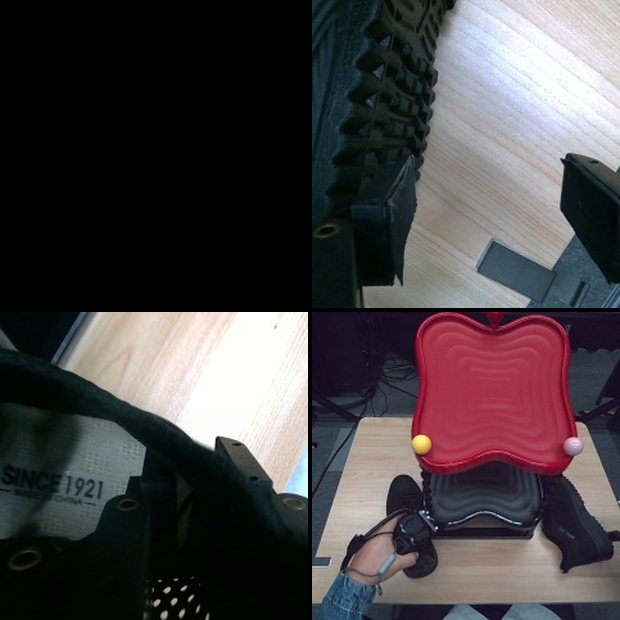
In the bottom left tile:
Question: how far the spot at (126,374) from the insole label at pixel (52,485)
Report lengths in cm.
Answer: 7.0 cm

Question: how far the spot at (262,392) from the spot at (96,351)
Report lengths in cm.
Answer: 10.0 cm

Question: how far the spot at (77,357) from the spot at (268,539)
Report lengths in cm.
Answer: 12.9 cm

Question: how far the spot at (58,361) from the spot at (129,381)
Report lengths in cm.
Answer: 3.7 cm

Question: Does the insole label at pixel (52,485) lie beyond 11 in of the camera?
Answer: nope

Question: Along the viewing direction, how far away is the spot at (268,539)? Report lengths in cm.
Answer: 6.9 cm

